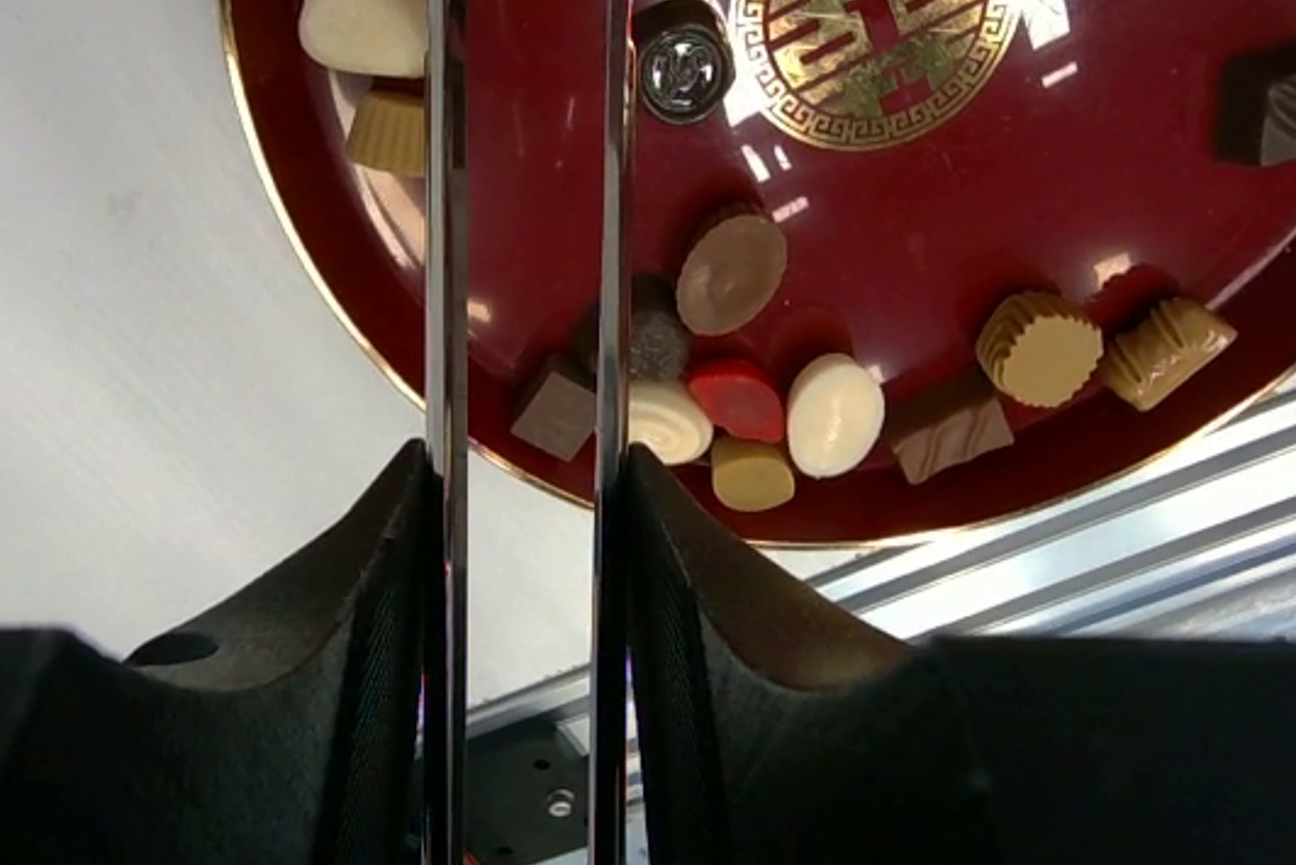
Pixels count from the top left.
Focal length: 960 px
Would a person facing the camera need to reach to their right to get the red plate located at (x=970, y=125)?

No

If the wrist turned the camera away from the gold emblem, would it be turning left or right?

Left

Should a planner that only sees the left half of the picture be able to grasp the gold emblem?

No

